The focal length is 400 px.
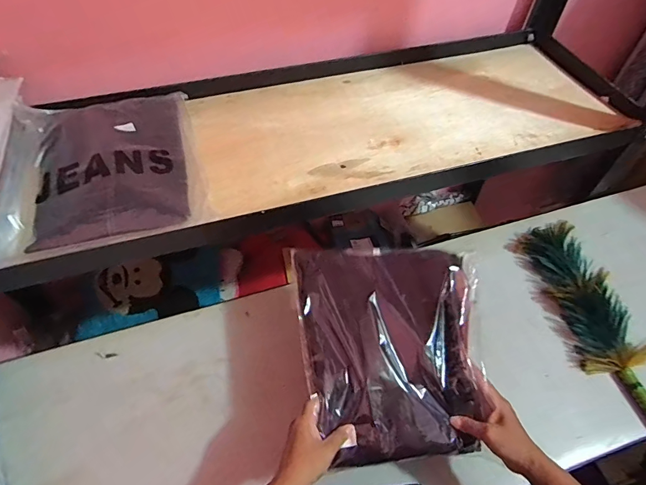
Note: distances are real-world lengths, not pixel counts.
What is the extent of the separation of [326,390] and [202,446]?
256mm

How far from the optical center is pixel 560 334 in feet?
2.368

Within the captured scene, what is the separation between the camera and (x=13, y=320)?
116.1cm

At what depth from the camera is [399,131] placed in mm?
817

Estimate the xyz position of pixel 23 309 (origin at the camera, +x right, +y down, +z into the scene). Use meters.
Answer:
(-0.874, 0.195, 1.176)

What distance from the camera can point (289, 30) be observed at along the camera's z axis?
102.3 centimetres

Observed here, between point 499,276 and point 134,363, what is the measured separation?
0.707 meters

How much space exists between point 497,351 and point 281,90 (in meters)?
0.688

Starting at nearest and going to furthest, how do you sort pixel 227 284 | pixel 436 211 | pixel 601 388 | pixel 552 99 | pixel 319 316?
pixel 319 316 → pixel 601 388 → pixel 552 99 → pixel 227 284 → pixel 436 211

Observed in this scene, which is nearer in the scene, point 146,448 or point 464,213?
point 146,448

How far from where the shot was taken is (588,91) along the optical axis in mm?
882

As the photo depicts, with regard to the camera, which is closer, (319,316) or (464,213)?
(319,316)

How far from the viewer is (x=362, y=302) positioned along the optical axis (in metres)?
0.592

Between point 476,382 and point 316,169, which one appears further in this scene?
point 316,169

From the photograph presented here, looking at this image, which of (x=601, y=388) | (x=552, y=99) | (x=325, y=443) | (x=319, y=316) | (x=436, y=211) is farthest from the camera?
(x=436, y=211)

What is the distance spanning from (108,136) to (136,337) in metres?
0.370

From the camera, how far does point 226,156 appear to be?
757 mm

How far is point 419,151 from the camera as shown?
78.0 centimetres

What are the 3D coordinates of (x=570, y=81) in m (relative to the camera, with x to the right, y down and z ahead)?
(0.568, -0.370, 0.911)

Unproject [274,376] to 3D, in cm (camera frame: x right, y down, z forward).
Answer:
(-8.5, 23.4, 70.0)

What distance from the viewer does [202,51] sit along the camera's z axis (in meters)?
1.005

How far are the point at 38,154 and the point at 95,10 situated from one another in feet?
1.243

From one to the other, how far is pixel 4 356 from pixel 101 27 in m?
0.919
